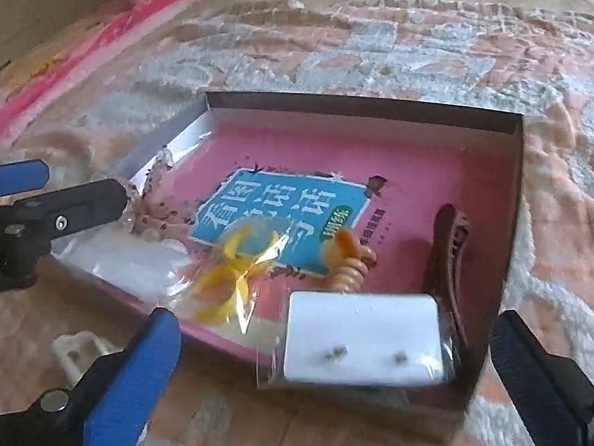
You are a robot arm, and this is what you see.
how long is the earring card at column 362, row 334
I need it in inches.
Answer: 2.5 inches
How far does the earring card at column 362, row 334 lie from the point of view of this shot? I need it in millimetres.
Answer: 160 millimetres
